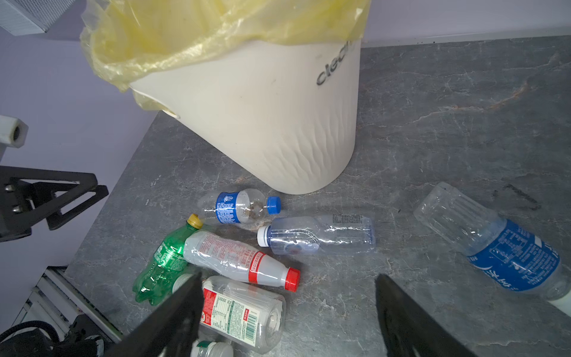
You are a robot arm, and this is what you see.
1. which one's closer to the fingertips, the green bottle at (153, 283) or the yellow bag at (141, 37)?
yellow bag
2. The blue-labelled bottle at (502, 249) fixed: must the gripper move left to align with it? (Y/N)
N
3. Does a forward move of 6 cm leave the gripper's fingertips short of the blue-labelled bottle at (502, 249)? (Y/N)
Y
